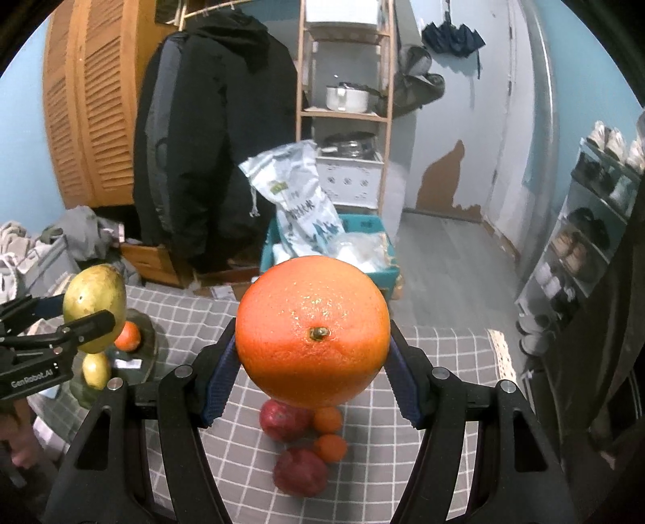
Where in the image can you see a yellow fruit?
(96,369)

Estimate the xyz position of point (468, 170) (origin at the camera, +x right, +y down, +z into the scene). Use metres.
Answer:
(1.086, -0.629, 1.402)

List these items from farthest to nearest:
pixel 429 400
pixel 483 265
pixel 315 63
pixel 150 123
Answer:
pixel 483 265 → pixel 315 63 → pixel 150 123 → pixel 429 400

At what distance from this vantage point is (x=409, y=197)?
1614 mm

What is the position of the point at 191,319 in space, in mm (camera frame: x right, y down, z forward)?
(-242, 118, 448)

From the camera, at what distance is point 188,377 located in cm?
6.7

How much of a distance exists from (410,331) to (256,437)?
0.321 m

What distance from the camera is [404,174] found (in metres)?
1.061

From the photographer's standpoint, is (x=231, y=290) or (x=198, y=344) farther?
(x=231, y=290)

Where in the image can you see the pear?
(95, 306)

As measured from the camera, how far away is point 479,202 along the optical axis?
1.526m

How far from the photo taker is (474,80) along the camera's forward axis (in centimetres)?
100.5

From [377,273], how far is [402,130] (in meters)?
0.727

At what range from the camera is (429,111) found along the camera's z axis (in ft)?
4.018

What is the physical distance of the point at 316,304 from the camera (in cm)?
8.2

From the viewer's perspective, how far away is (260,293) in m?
0.089

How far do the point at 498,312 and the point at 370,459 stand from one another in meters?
1.046

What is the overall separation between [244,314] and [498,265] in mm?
1610

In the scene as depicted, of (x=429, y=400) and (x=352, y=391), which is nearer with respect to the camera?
(x=429, y=400)
